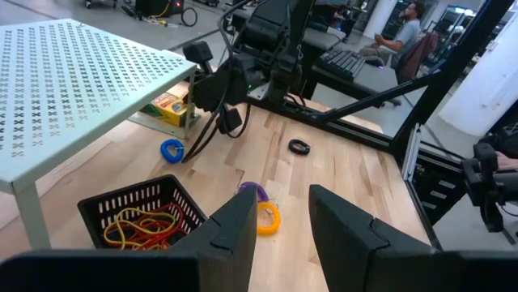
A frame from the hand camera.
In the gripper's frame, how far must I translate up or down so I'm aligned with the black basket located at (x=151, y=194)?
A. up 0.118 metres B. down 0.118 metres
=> B.
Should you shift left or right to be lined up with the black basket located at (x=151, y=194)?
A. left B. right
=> A.
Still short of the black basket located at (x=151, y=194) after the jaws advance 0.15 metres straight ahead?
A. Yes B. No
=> A.
